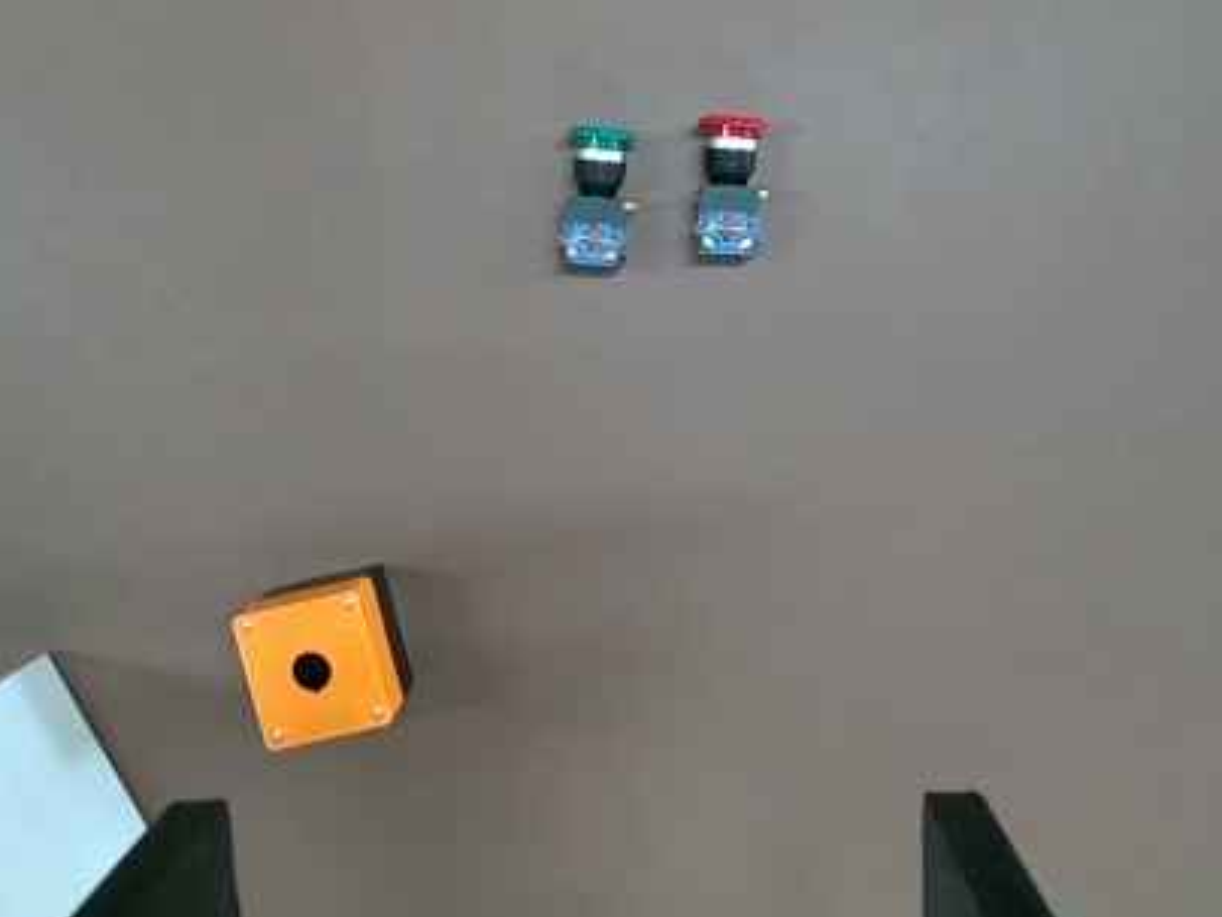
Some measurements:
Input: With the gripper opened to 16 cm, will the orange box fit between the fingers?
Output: Yep
